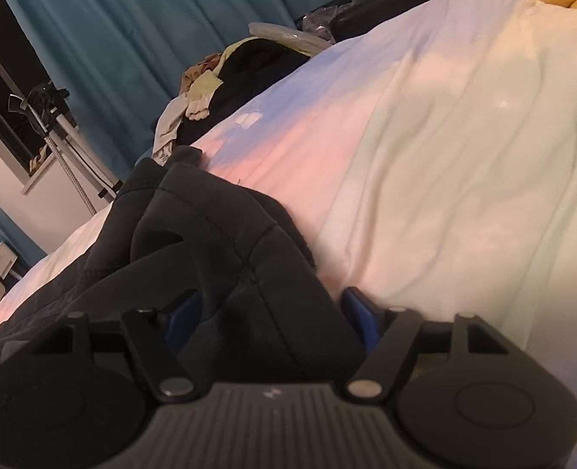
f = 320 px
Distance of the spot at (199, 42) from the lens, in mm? I'd estimate 1175 millimeters.
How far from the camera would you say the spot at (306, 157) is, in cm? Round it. Looks like 25 centimeters.
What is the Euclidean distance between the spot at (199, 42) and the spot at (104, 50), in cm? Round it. The distance is about 45 centimeters.
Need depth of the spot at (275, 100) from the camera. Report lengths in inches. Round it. About 15 inches.
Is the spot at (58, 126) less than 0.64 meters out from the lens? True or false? false
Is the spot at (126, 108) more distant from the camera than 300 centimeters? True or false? false
